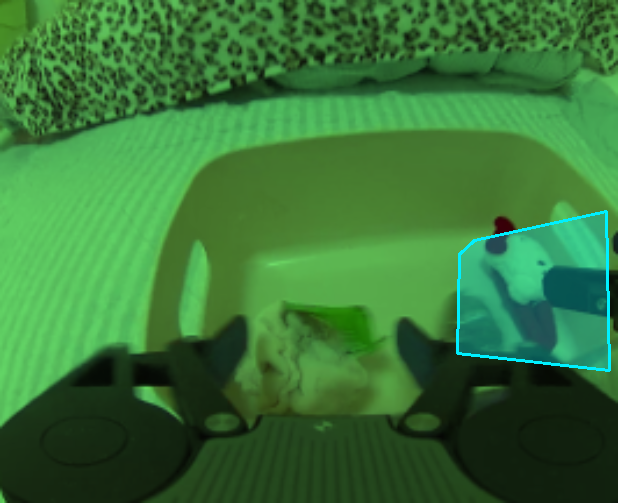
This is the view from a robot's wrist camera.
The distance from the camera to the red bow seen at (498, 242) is 26.4 centimetres.
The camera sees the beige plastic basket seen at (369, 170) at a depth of 27.1 centimetres.
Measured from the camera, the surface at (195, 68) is 50.7 centimetres away.
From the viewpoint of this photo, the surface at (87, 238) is 35.1 centimetres away.
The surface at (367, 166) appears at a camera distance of 26.9 centimetres.
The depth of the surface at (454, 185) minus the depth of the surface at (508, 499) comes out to 24.6 centimetres.
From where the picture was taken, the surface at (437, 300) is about 27.0 centimetres away.
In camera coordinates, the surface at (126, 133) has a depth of 53.0 centimetres.
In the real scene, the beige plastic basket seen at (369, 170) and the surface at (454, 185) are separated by 8.2 centimetres, point to point.
